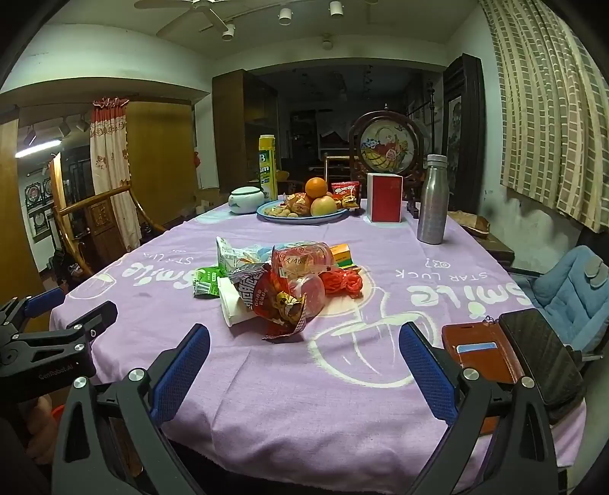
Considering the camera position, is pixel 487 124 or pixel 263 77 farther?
pixel 263 77

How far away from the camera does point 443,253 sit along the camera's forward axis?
461 mm

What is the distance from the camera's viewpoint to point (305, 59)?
6.074 feet

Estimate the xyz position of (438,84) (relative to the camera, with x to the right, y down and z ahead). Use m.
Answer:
(1.380, -1.823, 1.633)

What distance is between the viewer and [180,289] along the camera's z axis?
1.220 feet

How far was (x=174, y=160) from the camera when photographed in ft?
6.968

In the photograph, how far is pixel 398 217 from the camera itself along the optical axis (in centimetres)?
66.8

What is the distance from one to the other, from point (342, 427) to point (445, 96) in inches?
100.22

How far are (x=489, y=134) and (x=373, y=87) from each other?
325.9 centimetres

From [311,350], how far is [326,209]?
506 millimetres

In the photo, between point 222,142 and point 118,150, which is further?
point 222,142

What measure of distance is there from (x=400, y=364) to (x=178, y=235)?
0.679m

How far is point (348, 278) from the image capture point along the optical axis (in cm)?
33.9

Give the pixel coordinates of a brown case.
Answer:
(510, 355)

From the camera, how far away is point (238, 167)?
2.449 metres

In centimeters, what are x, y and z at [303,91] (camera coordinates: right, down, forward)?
(-4.4, -337.5, 384.6)

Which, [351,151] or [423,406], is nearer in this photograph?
[423,406]

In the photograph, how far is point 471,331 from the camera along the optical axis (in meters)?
0.224
